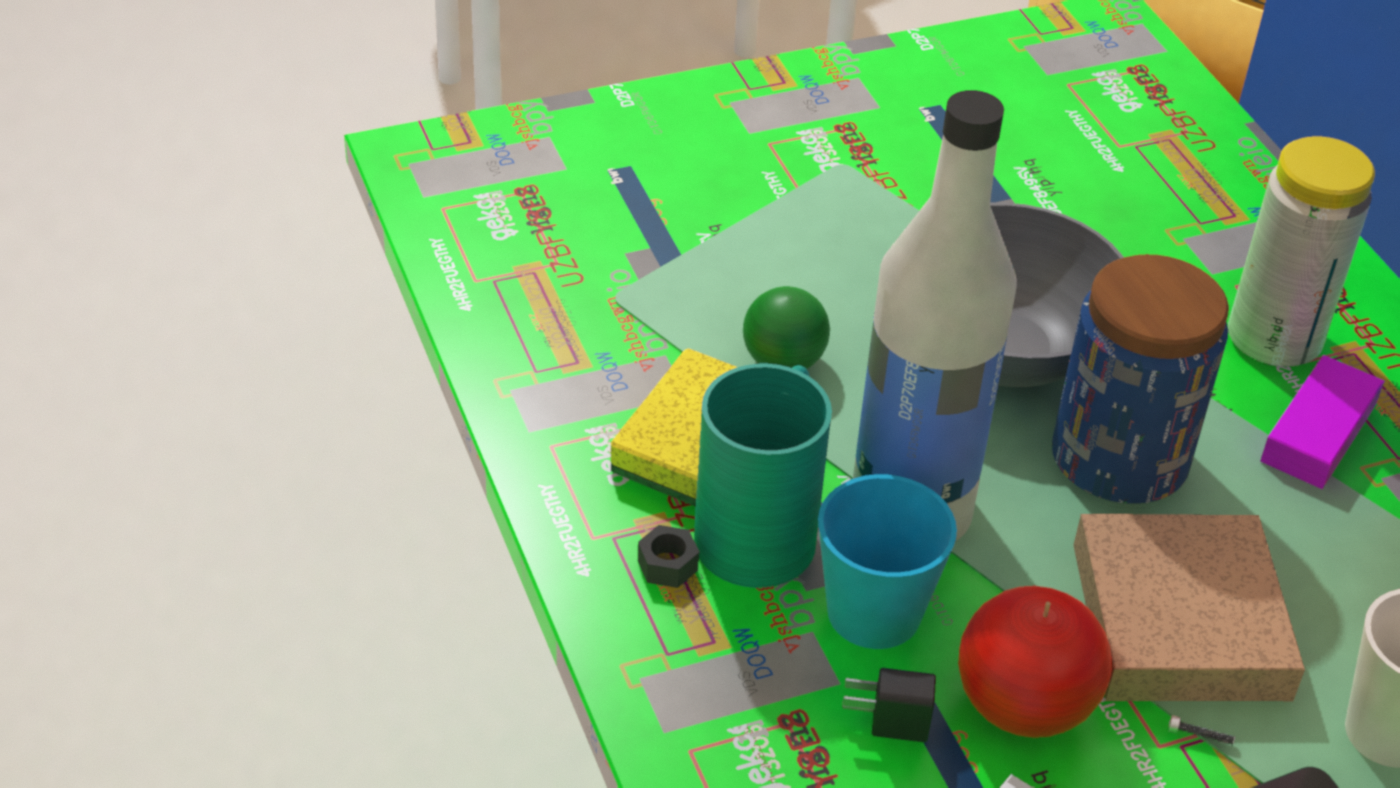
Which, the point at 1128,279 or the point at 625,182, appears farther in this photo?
the point at 625,182

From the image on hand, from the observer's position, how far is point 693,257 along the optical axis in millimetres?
1477

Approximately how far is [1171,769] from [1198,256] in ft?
1.485

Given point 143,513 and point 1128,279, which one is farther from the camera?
point 143,513

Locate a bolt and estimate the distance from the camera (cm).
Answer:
(1199, 731), 119.1 cm

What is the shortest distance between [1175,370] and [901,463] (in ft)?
0.550

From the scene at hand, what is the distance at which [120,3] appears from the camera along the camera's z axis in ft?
9.083

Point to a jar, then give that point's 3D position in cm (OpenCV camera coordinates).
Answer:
(1140, 378), at (25.6, -0.9, 124.6)

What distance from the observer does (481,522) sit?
7.016ft

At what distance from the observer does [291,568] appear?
2084 millimetres

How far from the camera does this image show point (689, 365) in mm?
1360

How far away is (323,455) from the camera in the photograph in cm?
219.6

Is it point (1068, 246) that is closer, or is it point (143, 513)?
point (1068, 246)

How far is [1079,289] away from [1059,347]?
4.4cm

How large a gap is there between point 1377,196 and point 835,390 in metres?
0.608

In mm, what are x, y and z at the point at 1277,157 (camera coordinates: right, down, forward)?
(430, -176, 1592)

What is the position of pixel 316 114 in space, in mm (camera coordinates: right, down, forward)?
(-469, -342, 2614)

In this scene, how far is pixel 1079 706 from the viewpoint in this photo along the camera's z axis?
115.2 centimetres

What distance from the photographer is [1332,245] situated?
4.413ft
